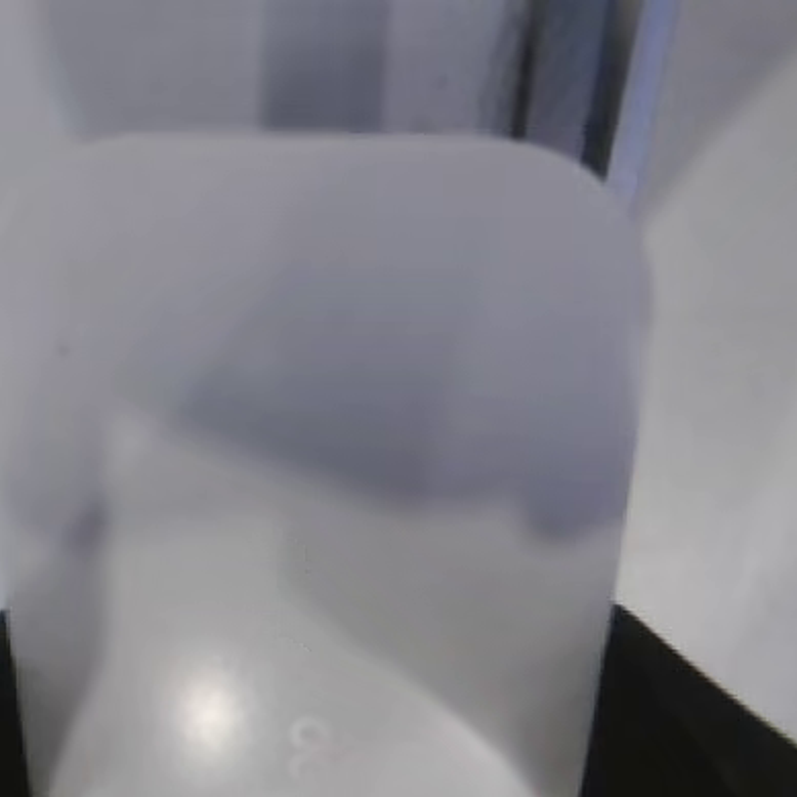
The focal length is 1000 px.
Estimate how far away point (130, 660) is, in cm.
10.4
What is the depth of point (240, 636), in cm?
10.3
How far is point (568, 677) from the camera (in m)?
0.11
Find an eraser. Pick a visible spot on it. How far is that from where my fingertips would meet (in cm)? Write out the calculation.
Where the fingertips would meet: pixel (306, 665), depth ≈ 12.1 cm
Eraser: pixel (312, 554), depth ≈ 10.1 cm
Ahead = object depth - fingertip depth = 10.1 - 12.1 = -2.0 cm
Right of the fingertips ≈ 0.1 cm
Down from the fingertips ≈ -1.5 cm
Total distance = sqrt(ahead^2 + right^2 + down^2) = sqrt((-2.0)^2 + 0.1^2 + (-1.5)^2) = 2.5 cm
